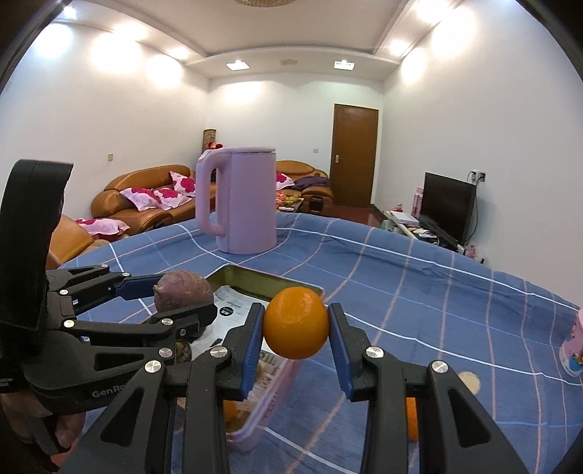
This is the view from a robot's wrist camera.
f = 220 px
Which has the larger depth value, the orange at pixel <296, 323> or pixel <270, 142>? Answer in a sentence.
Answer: In this photo, of the orange at pixel <296, 323> and pixel <270, 142>, the more distant one is pixel <270, 142>.
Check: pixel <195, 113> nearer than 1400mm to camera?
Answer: No.
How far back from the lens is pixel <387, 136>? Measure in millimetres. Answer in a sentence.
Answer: Relative to the camera, pixel <387, 136> sits at a depth of 3394mm.
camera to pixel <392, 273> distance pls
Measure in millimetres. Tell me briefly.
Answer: Pixel <392, 273> sits 374mm from the camera.
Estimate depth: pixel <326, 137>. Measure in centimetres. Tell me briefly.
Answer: The depth of pixel <326, 137> is 388.2cm.
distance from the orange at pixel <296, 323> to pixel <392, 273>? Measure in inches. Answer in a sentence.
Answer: Measured point to point, the orange at pixel <296, 323> and pixel <392, 273> are 12.7in apart.
